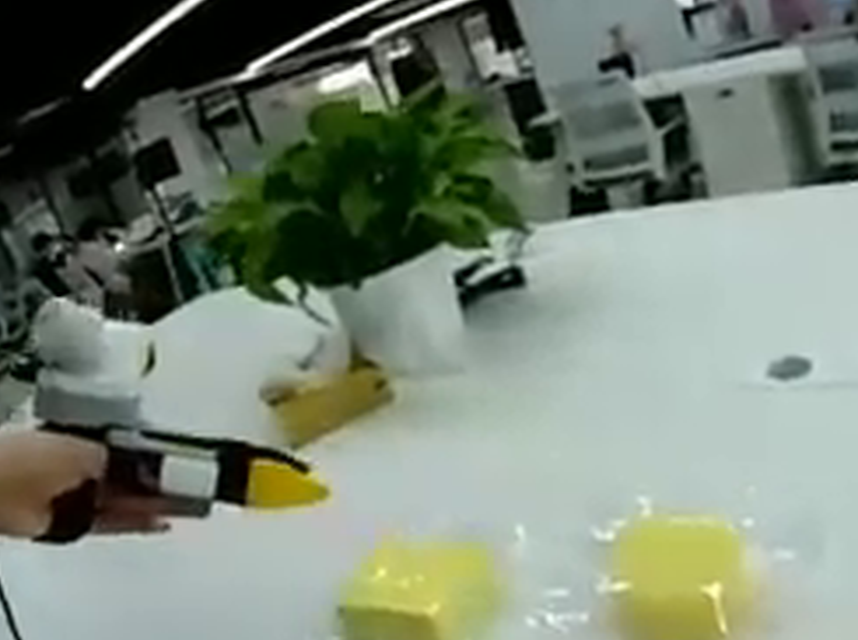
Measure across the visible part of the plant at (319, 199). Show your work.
Actual span ~ 36.4 cm
Endpoints: (209, 234), (506, 141)
Apparent span = sqrt((506 - 209)**2 + (234 - 141)**2) = 311 px
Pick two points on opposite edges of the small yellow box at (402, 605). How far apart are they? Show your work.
Actual span ~ 9.5 cm
Endpoints: (341, 605), (495, 605)
Apparent span = 495 - 341 = 154 px
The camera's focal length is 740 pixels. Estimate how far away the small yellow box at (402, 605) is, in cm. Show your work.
Depth = focal length * actual span / apparent span = 740 * 9.5 / 154 = 45.6 cm
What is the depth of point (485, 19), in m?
5.325
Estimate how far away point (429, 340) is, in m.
0.855
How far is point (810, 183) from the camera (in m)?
3.021
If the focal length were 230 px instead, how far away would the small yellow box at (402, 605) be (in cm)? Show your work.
Depth = focal length * actual span / apparent span = 230 * 9.5 / 154 = 14.2 cm
